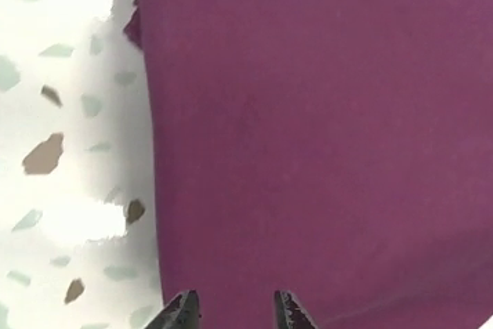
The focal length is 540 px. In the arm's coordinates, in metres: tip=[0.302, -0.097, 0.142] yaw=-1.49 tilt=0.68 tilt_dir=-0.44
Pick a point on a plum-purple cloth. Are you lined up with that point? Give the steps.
Plum-purple cloth: pixel (397, 122)
Where the gripper would land if lowered straight down: (168, 219)
Error right in the picture ≈ 0.108 m
Error up in the picture ≈ 0.037 m
Picture right, in the arm's axes = (cos(yaw), sin(yaw)) = (cos(-1.49), sin(-1.49)) = (0.081, -0.997)
Picture up, in the arm's axes = (-sin(yaw), cos(yaw)) = (0.997, 0.081)
Move = error right × picture right + error up × picture up = 0.108 × (0.081, -0.997) + 0.037 × (0.997, 0.081) = (0.046, -0.105) m
Target = tip + move = (0.302, -0.097) + (0.046, -0.105) = (0.348, -0.202) m
Length of the move = √(0.046² + (-0.105)²) = 0.115 m
Lined up (within 0.02 m)? 0.115 ≥ 0.02, so no
